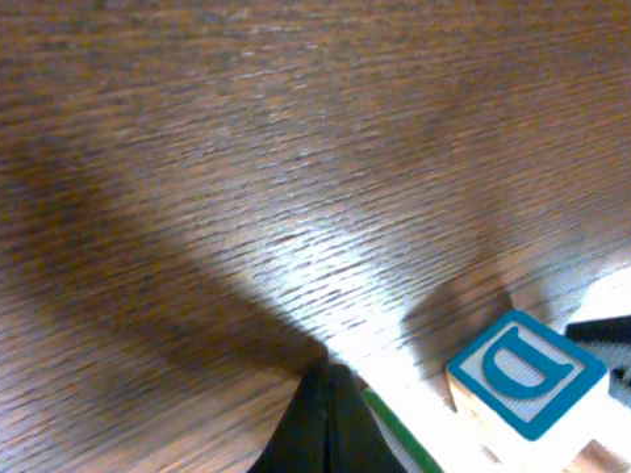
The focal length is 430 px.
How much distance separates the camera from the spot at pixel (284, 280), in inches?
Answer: 3.2
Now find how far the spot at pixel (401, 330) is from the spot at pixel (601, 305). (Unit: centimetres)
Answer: 10.5
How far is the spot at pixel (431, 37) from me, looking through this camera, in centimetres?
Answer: 7.5
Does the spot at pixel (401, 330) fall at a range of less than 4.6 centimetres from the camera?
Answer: no
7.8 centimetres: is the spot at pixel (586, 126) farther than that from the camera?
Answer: yes
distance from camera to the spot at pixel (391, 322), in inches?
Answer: 4.0
